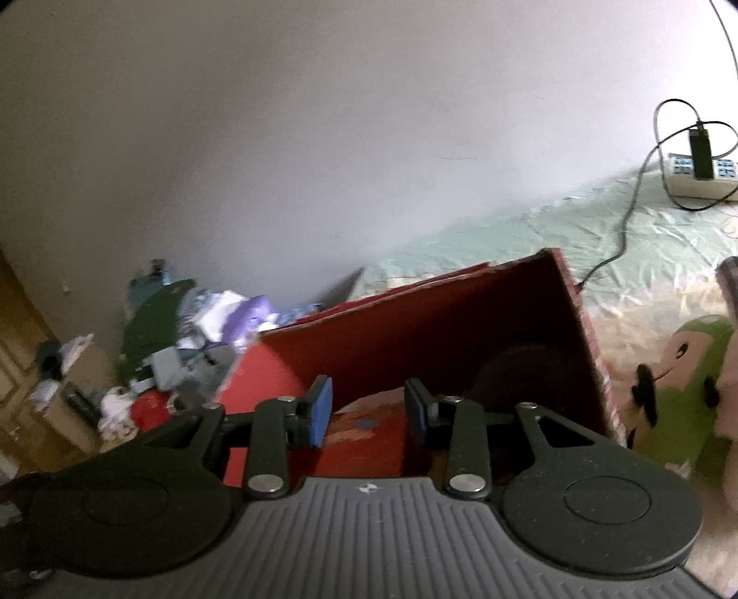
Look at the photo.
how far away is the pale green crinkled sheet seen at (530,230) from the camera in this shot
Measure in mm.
about 484 mm
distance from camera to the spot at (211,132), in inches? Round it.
about 24 in
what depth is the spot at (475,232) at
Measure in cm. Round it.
about 57 cm
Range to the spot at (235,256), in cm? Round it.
about 78 cm
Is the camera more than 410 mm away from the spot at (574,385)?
no
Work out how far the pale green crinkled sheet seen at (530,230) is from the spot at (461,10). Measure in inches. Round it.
about 15 in
